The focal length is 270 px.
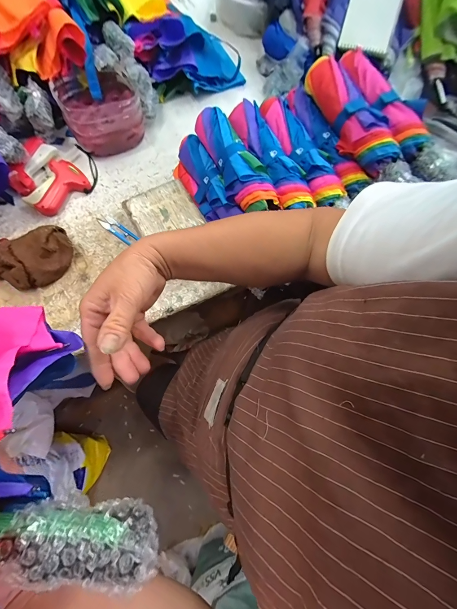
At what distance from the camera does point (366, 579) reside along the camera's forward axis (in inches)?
5.25

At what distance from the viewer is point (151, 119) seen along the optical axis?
63.6cm

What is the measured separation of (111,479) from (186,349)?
1.980ft

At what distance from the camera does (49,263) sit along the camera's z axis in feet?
1.58

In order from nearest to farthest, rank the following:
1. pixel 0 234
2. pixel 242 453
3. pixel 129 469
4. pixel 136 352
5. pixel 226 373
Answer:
1. pixel 242 453
2. pixel 136 352
3. pixel 226 373
4. pixel 0 234
5. pixel 129 469

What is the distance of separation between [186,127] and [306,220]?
1.728 ft

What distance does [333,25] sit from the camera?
638 mm

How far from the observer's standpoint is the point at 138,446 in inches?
44.71

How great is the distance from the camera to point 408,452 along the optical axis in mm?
152

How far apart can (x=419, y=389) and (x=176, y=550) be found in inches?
48.71

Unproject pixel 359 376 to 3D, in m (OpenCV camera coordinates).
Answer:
(0.088, 0.048, 0.179)

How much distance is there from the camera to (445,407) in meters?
0.15

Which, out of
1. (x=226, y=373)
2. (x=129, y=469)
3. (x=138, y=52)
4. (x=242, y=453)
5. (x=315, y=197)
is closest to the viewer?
(x=242, y=453)

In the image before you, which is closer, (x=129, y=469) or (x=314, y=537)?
(x=314, y=537)

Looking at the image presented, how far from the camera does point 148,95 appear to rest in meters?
0.60

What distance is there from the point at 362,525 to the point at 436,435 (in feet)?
0.21

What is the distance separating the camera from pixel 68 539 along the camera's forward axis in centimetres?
15.3

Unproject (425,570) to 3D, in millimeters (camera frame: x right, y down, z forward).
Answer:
(95, 129, 130)

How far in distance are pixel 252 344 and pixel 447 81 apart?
850mm

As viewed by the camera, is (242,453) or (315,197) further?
(315,197)

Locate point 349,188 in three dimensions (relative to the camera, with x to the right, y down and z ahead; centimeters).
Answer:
(20.5, -19.7, 45.3)

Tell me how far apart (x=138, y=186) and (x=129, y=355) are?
44.6 centimetres

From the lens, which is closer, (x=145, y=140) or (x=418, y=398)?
(x=418, y=398)
